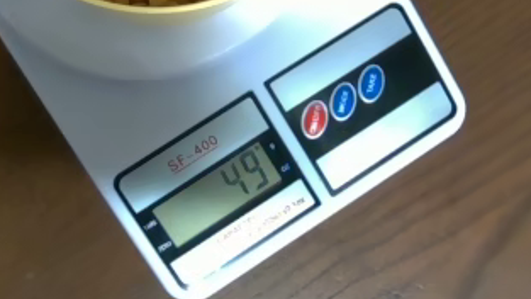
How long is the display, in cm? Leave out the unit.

5.2

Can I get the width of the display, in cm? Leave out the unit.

1.8

